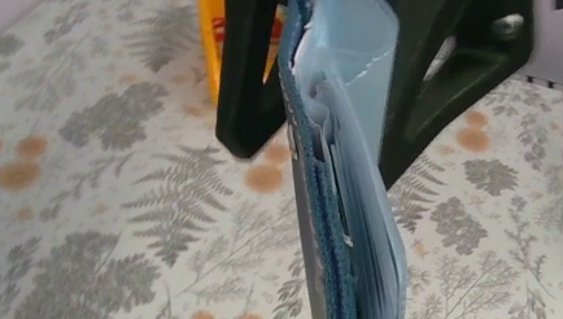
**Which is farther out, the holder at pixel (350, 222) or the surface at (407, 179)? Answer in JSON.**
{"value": "surface at (407, 179)"}

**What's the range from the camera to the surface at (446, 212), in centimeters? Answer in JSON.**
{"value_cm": 56.4}

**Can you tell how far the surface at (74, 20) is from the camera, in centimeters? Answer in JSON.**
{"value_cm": 78.4}

